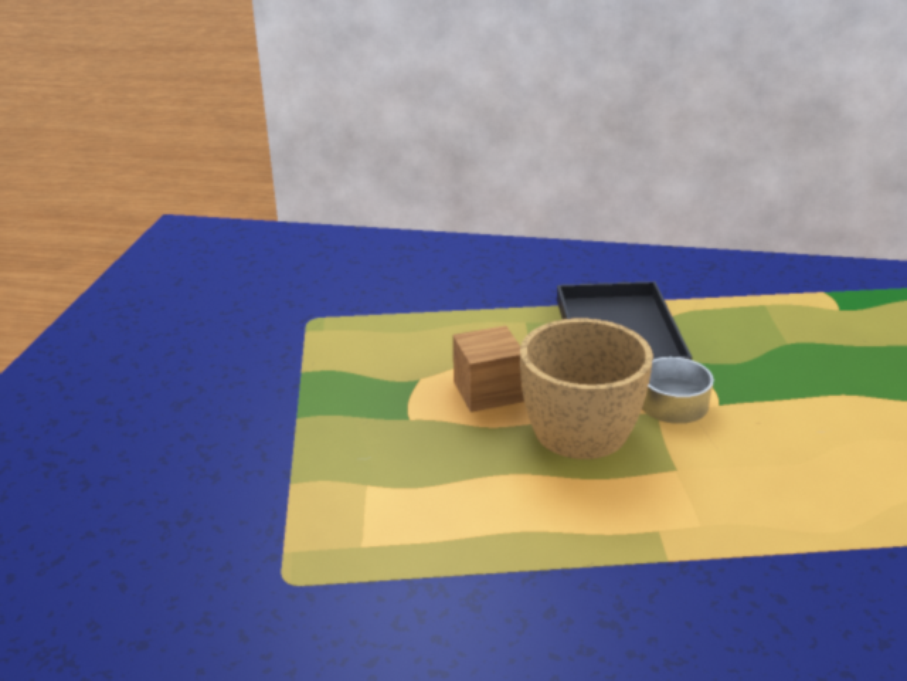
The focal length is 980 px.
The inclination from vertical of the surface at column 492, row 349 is 90 degrees.
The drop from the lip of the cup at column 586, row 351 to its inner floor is 5 cm.
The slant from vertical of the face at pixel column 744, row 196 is 0 degrees.
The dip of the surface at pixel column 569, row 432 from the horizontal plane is 78 degrees.
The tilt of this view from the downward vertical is 58 degrees.
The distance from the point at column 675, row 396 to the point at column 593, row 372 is 5 cm.
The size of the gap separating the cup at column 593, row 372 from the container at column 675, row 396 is 1 cm.
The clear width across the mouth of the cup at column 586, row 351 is 7 cm.
